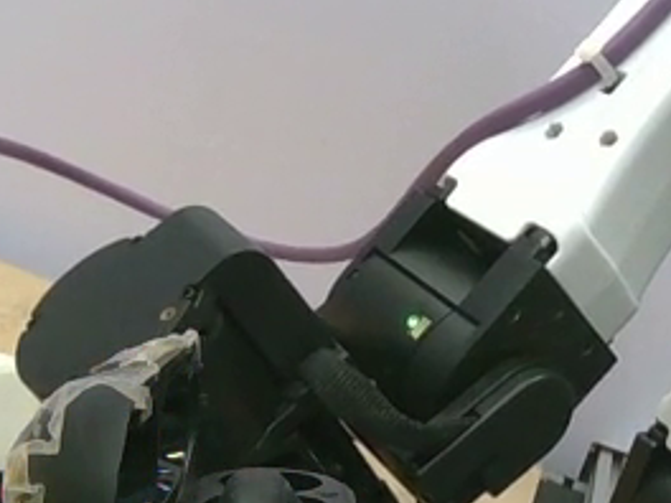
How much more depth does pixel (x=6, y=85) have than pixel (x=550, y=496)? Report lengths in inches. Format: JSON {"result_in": 6.8}
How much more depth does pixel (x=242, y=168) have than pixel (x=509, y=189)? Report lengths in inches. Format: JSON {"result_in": 20.2}
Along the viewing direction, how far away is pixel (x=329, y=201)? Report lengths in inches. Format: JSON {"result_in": 31.6}
